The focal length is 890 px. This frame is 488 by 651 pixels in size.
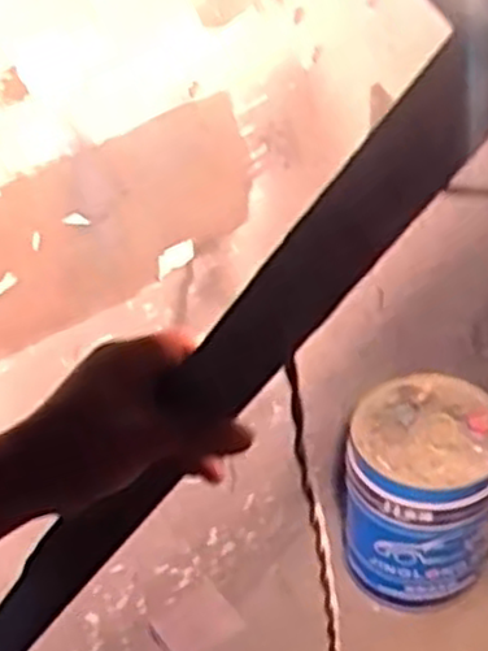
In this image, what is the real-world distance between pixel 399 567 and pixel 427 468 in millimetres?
203

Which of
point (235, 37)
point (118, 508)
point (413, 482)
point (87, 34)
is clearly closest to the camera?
point (118, 508)

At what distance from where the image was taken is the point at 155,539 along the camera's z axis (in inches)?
55.73

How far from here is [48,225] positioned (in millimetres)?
998

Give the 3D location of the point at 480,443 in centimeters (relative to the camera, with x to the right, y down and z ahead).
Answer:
(37.9, 18.9, 139.5)

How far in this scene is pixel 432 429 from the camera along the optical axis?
143.0 centimetres

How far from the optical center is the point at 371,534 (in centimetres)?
148.2

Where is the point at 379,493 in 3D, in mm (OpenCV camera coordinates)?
(216, 266, 1390)

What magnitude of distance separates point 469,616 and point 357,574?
21.6 centimetres

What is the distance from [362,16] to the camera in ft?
3.956

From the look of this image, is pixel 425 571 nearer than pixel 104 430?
No

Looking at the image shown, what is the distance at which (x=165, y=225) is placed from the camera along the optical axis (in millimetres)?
1127

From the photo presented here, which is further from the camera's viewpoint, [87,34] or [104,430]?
[87,34]

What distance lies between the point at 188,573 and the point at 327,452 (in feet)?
1.165

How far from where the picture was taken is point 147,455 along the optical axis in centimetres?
46.6

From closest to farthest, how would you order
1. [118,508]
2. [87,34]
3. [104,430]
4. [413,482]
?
[104,430] → [118,508] → [87,34] → [413,482]

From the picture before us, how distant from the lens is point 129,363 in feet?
1.561

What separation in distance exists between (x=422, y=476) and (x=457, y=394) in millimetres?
171

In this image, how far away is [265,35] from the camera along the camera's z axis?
3.641 feet

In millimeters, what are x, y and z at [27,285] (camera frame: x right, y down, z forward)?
(-234, -40, 1013)

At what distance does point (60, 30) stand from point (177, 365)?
1.671 feet

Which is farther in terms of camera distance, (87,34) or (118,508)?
(87,34)

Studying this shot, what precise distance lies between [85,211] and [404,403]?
688 mm
